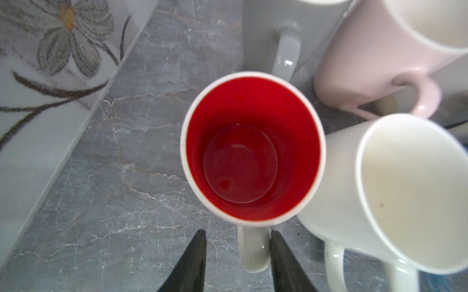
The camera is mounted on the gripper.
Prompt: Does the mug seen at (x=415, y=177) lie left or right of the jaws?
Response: Right

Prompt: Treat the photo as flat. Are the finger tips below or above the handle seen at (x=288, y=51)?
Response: Below

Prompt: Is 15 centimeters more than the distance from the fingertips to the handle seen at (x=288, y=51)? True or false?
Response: True

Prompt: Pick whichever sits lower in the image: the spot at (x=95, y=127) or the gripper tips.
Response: The gripper tips

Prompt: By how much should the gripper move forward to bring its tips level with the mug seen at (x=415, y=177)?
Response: About 1.3 inches

